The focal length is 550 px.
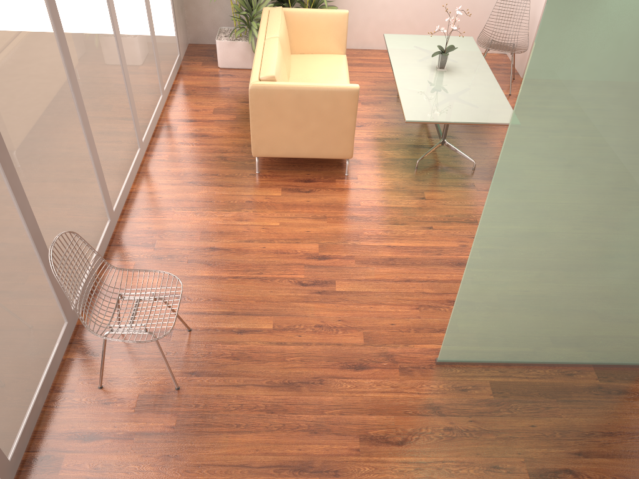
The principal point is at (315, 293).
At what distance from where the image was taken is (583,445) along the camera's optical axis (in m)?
3.03

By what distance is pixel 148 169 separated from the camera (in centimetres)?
480

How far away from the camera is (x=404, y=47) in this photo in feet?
18.0

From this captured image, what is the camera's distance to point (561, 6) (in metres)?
1.95

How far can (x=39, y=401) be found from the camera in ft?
9.87

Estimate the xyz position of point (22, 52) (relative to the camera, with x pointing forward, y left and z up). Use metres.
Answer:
(2.77, 1.48, 1.21)

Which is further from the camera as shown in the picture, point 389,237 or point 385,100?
point 385,100

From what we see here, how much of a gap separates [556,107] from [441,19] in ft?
16.8

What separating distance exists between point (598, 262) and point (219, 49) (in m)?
4.93

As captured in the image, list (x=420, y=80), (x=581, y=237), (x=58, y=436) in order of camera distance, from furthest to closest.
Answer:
(x=420, y=80), (x=58, y=436), (x=581, y=237)

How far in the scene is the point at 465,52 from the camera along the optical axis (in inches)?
214

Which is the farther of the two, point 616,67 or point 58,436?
point 58,436

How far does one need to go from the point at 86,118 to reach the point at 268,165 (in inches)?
66.8

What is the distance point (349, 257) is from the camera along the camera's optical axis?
13.3ft

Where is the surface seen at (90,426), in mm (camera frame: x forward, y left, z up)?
(3005, 1230, -728)

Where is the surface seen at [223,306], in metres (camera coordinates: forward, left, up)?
(3.67, 0.61, -0.09)

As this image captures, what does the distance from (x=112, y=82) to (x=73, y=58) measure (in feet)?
2.35

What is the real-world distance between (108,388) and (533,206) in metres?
2.48

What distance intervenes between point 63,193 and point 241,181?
1.72 metres

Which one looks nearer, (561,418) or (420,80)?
(561,418)

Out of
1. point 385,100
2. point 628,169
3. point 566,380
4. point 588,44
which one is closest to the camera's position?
point 588,44

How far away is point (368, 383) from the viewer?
327 centimetres

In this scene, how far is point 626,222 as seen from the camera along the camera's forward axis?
263 centimetres
